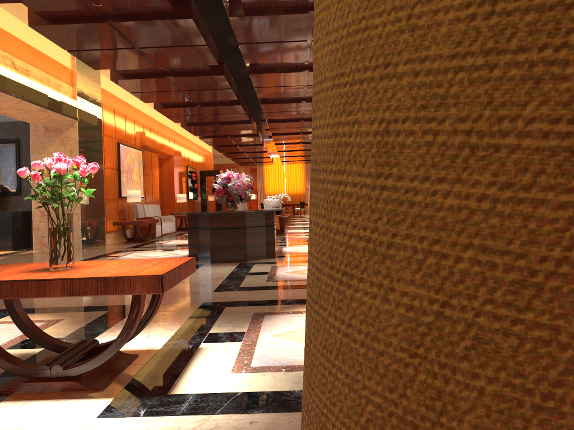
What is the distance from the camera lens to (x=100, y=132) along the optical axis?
11749 mm

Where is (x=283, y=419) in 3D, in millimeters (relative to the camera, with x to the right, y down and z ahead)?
(-12, 860, 1905)

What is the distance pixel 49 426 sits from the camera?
191 centimetres

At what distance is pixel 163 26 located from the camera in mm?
6727

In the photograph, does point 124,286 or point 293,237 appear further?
point 293,237

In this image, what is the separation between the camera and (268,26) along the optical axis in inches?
271

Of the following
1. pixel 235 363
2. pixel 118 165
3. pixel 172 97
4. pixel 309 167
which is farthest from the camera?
pixel 309 167

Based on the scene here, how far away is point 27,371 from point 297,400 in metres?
1.28

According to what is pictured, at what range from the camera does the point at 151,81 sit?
31.6 feet

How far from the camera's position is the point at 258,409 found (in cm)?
201

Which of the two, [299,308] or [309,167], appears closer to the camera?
[299,308]

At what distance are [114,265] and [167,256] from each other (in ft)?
19.3

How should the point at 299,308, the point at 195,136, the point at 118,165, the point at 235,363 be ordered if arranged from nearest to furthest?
the point at 235,363
the point at 299,308
the point at 118,165
the point at 195,136

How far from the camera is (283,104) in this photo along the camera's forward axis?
486 inches

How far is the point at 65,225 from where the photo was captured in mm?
2473

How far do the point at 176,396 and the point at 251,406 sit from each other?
0.37m

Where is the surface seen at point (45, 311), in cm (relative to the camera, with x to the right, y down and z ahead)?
(-202, 97, 415)

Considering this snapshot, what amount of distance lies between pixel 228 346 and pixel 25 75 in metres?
7.81

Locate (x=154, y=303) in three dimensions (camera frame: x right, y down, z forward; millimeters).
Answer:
(-716, 587, 2681)

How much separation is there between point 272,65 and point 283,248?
11.1 ft

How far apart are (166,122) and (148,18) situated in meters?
12.1

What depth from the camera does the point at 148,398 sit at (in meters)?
2.16

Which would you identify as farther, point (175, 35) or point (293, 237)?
point (293, 237)
